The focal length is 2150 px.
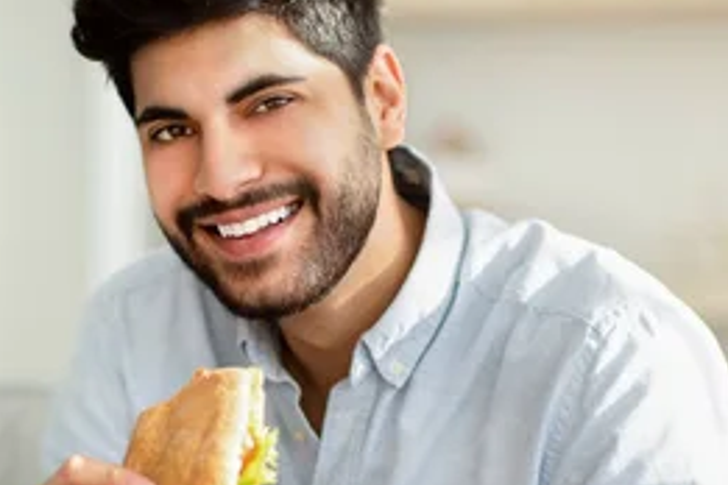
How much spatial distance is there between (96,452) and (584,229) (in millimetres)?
2392

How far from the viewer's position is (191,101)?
1732 millimetres

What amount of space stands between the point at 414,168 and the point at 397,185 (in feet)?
0.07

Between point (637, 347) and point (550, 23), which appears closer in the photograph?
point (637, 347)

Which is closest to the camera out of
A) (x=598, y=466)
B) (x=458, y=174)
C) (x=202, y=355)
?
(x=598, y=466)

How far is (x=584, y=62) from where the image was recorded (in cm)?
419

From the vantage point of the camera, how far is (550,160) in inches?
165

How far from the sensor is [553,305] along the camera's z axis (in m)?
1.74

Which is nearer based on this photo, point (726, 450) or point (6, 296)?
point (726, 450)

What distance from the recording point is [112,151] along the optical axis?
379 centimetres

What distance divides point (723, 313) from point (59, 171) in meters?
1.36

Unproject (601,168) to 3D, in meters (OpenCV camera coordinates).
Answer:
(0.46, -0.14, 4.17)

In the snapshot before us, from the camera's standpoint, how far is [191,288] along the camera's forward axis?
6.42 feet

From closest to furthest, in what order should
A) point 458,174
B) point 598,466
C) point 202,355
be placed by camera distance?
point 598,466 < point 202,355 < point 458,174

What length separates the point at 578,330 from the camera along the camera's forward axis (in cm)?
170

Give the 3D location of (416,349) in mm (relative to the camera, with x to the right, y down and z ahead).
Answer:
(44, 89, 1785)

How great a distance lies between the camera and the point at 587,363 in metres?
1.67

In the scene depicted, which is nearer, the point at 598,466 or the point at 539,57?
the point at 598,466

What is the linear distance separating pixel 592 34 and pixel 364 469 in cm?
252

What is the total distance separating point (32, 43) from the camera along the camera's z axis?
431 cm

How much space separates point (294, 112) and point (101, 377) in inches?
13.0

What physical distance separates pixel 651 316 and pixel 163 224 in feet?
1.35

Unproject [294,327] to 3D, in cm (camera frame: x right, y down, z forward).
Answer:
(-6, 7, 187)
